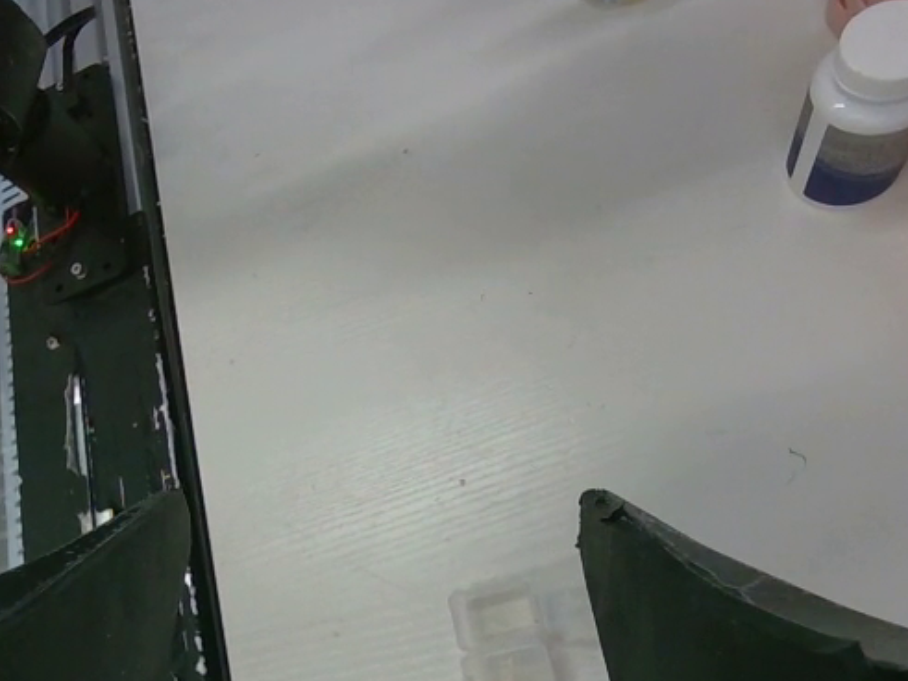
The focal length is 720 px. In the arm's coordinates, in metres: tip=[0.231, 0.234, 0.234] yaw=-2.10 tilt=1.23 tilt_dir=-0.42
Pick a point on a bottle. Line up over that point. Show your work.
Bottle: pixel (879, 86)
Spot straight below the gripper: (520, 595)
Offset right in the image ≈ 0.166 m
Offset up in the image ≈ 0.186 m
Image right, in the arm's axes = (cos(yaw), sin(yaw)) = (cos(-2.10), sin(-2.10)) = (-0.505, -0.863)
Image up, in the arm's axes = (-sin(yaw), cos(yaw)) = (0.863, -0.505)
Move = offset right · image right + offset up · image up = 0.166 · (-0.505, -0.863) + 0.186 · (0.863, -0.505) = (0.077, -0.237) m
Goal = tip + move = (0.231, 0.234) + (0.077, -0.237) = (0.308, -0.003) m
Length of the move = √(0.077² + (-0.237)²) = 0.249 m
Already lined up (within 0.02 m)? 0.249 ≥ 0.02, so no
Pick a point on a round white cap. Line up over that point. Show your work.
Round white cap: pixel (895, 45)
Spot straight below the gripper: (520, 595)
Offset right in the image ≈ 0.174 m
Offset up in the image ≈ 0.200 m
Image right, in the arm's axes = (cos(yaw), sin(yaw)) = (cos(-2.10), sin(-2.10)) = (-0.505, -0.863)
Image up, in the arm's axes = (-sin(yaw), cos(yaw)) = (0.863, -0.505)
Move = offset right · image right + offset up · image up = 0.174 · (-0.505, -0.863) + 0.200 · (0.863, -0.505) = (0.085, -0.251) m
Goal = tip + move = (0.231, 0.234) + (0.085, -0.251) = (0.316, -0.017) m
Length of the move = √(0.085² + (-0.251)²) = 0.265 m
Already lined up (within 0.02 m)? 0.265 ≥ 0.02, so no
